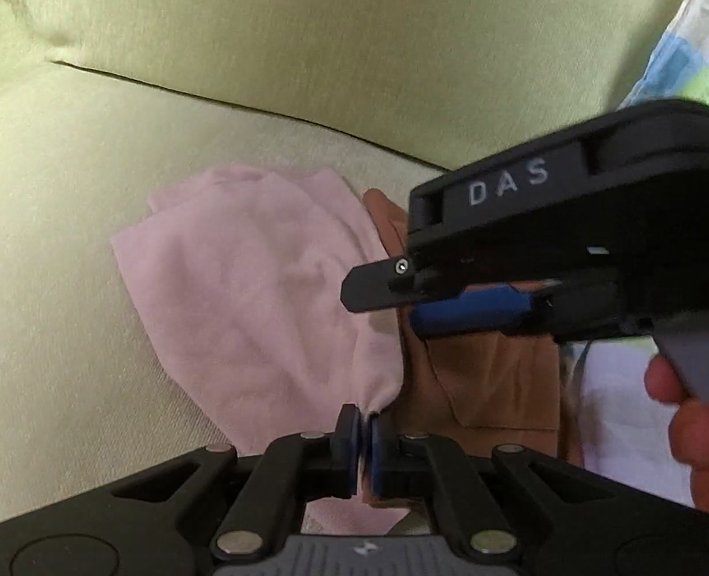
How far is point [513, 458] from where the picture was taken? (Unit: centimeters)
8.6 centimeters

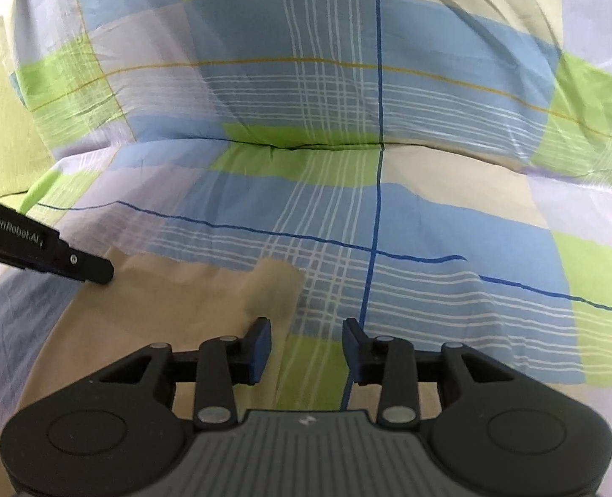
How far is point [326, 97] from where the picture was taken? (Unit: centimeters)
26.7 centimeters

